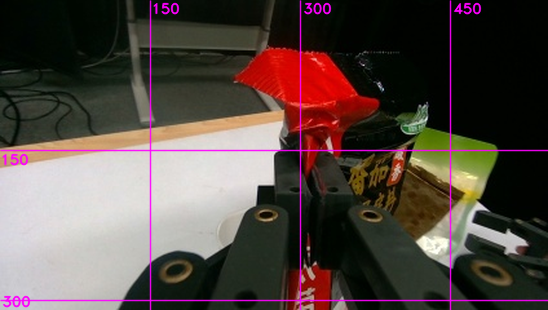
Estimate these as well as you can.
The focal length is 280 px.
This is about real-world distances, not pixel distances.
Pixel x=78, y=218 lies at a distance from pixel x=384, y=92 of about thirty-six centimetres.
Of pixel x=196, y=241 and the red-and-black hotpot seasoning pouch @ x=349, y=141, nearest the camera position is the red-and-black hotpot seasoning pouch @ x=349, y=141.
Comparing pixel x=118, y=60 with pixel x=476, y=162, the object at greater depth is pixel x=118, y=60.
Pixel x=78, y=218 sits thirty-two centimetres from the camera.
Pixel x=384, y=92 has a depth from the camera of eleven centimetres.
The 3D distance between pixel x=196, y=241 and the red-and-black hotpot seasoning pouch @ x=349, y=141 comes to twenty-seven centimetres.
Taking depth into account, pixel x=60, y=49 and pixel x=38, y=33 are eleven centimetres apart.
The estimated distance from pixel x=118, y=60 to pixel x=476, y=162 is two hundred centimetres.
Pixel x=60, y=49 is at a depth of one hundred thirty centimetres.
